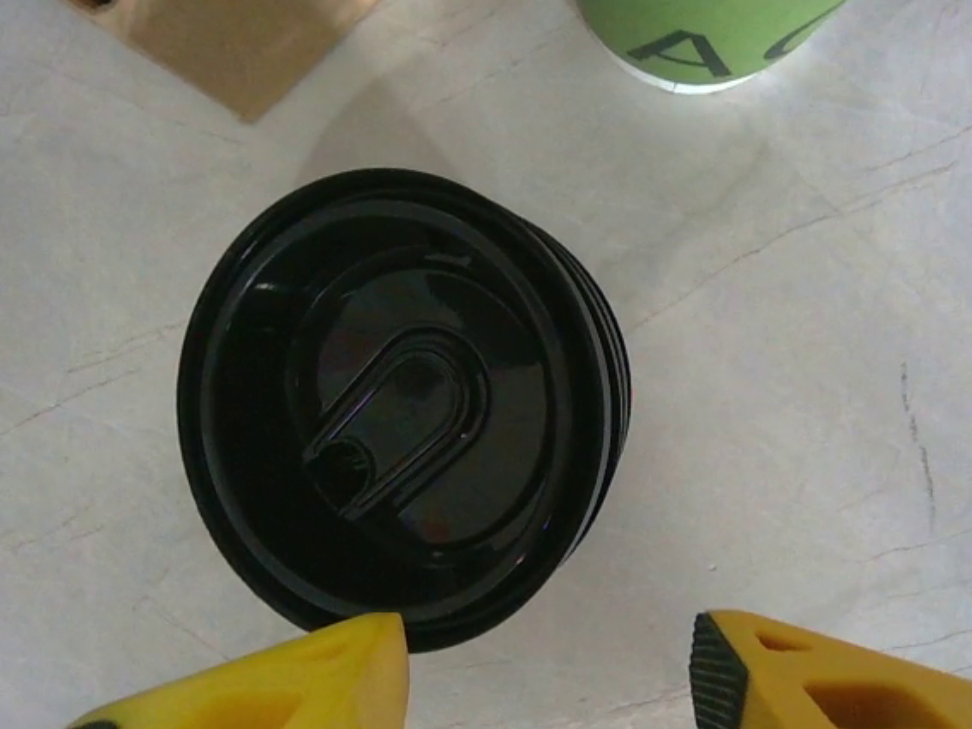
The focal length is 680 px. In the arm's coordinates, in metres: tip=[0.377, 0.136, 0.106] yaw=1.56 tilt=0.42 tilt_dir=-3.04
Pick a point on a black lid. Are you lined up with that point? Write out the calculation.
Black lid: pixel (405, 367)
Where the gripper would land: (558, 583)
Offset right in the picture ≈ -0.033 m
Offset up in the picture ≈ 0.040 m
Picture right, in the arm's axes = (cos(yaw), sin(yaw)) = (cos(1.56), sin(1.56)) = (0.011, 1.000)
Picture up, in the arm's axes = (-sin(yaw), cos(yaw)) = (-1.000, 0.011)
Move = offset right × picture right + offset up × picture up = -0.033 × (0.011, 1.000) + 0.040 × (-1.000, 0.011) = (-0.040, -0.033) m
Target = tip + move = (0.377, 0.136) + (-0.040, -0.033) = (0.337, 0.103) m
Length of the move = √((-0.040)² + (-0.033)²) = 0.052 m
Lined up (within 0.02 m)? 0.052 ≥ 0.02, so no
